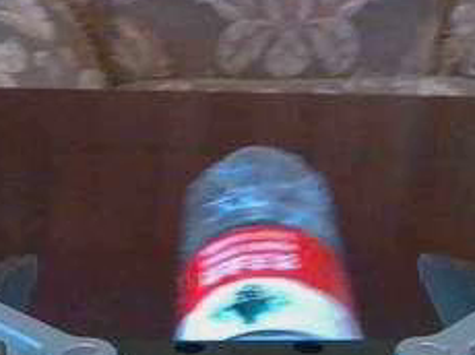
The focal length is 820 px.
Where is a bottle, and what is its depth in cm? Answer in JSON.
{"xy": [261, 277], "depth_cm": 29.4}
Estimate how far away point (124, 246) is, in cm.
40.1
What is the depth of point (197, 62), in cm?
145.2
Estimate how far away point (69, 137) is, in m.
0.49
